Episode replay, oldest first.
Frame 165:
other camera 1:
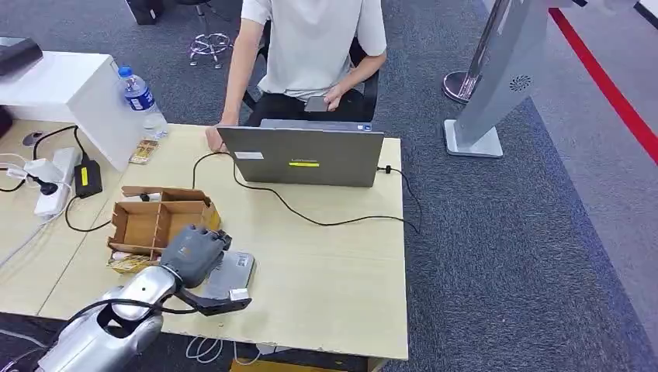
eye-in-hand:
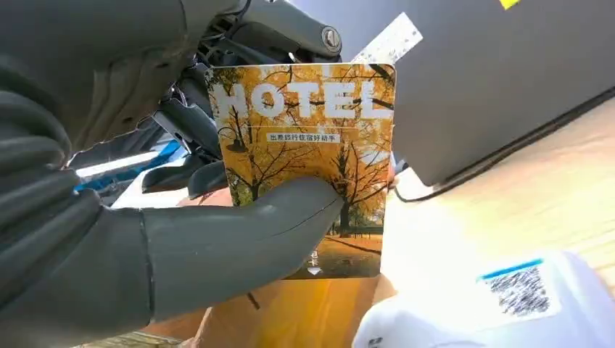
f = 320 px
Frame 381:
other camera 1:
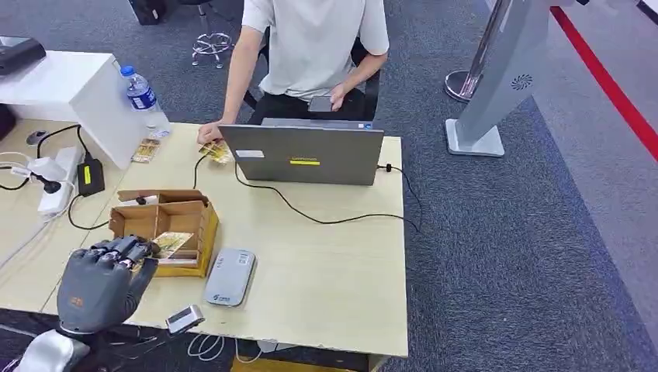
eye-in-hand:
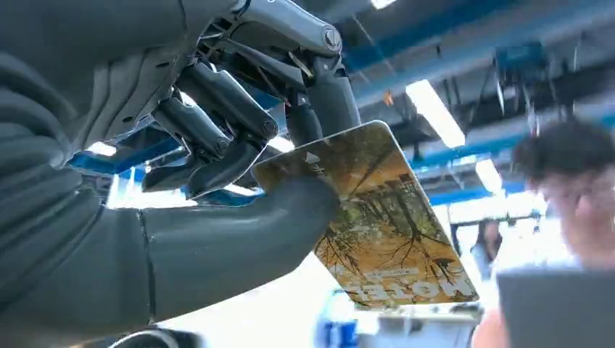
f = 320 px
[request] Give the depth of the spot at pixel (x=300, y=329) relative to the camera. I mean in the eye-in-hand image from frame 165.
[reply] 13.6 cm
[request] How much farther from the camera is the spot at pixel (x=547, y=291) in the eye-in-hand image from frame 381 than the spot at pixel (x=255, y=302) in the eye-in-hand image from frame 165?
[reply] 14.0 cm
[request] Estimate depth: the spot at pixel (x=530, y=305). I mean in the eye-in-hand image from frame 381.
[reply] 26.8 cm
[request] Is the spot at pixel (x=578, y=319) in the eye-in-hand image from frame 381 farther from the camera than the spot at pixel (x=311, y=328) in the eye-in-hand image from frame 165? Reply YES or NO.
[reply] YES
